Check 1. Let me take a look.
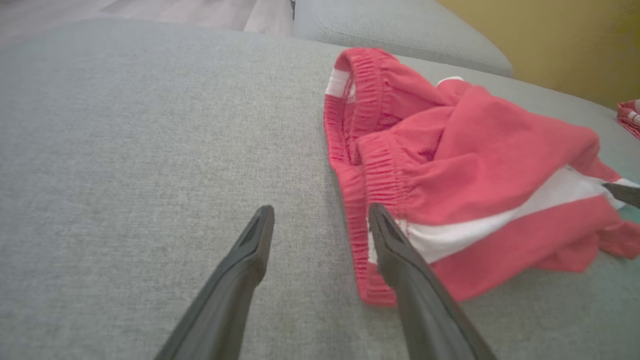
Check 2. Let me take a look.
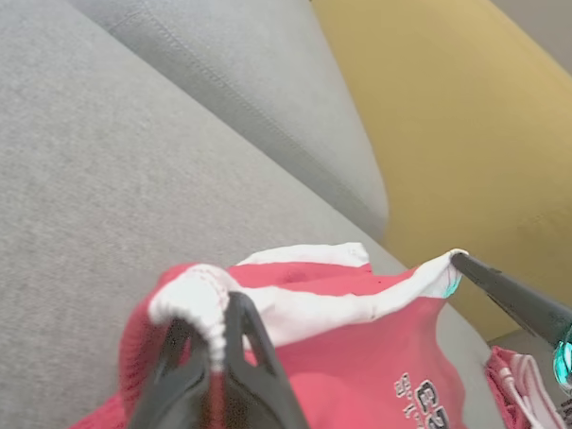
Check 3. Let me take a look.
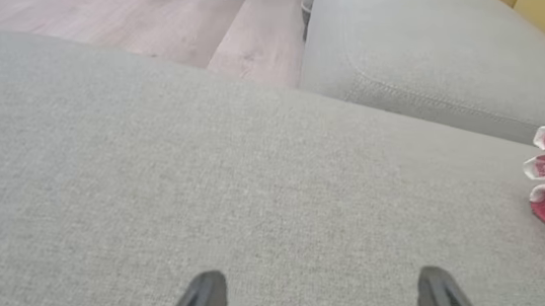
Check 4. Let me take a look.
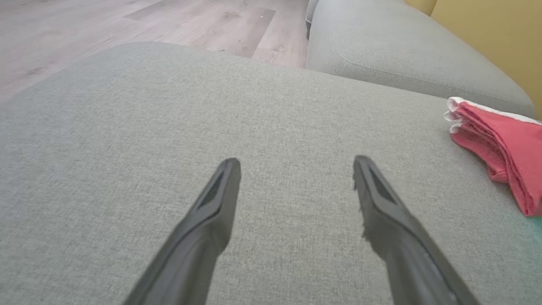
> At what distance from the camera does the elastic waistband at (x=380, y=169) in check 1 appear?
11.0cm
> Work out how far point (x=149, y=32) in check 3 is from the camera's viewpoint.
165.4cm
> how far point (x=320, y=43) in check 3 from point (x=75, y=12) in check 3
102.3cm
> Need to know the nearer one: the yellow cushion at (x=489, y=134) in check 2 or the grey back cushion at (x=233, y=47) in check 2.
the grey back cushion
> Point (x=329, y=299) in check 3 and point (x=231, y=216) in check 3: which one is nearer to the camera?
point (x=329, y=299) in check 3
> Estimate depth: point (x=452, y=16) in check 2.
109.1cm
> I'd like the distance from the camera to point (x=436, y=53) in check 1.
55.8cm
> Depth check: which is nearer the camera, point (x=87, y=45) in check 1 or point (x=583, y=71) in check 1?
point (x=87, y=45) in check 1
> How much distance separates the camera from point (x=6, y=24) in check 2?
22.1cm
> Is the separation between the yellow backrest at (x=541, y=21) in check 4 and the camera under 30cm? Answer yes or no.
no
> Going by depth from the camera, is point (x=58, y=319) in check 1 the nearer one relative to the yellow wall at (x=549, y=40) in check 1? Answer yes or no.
yes
